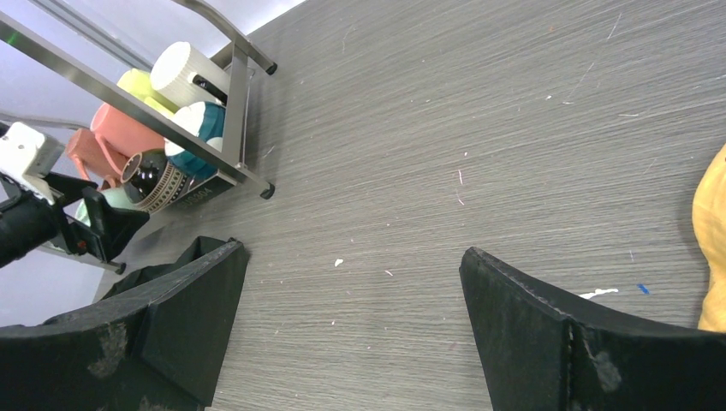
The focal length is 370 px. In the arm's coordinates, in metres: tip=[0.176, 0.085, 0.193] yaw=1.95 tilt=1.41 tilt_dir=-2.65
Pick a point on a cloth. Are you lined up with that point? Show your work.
Cloth: at (709, 199)
Where the gripper would land if lowered straight down: (490, 329)
Gap right in the image: about 0.145 m
Gap up in the image: about 0.049 m
Image right, in the arm's axes = (cos(yaw), sin(yaw)) = (cos(1.95), sin(1.95)) = (-0.370, 0.929)
Image up, in the arm's axes = (-sin(yaw), cos(yaw)) = (-0.929, -0.370)
Move = gap right * image right + gap up * image up = 0.145 * (-0.370, 0.929) + 0.049 * (-0.929, -0.370) = (-0.099, 0.117) m
Target = tip + move = (0.176, 0.085) + (-0.099, 0.117) = (0.077, 0.202) m
Length of the move = sqrt((-0.099)^2 + 0.117^2) = 0.153 m
Lined up (within 0.02 m)? 0.153 >= 0.02, so no
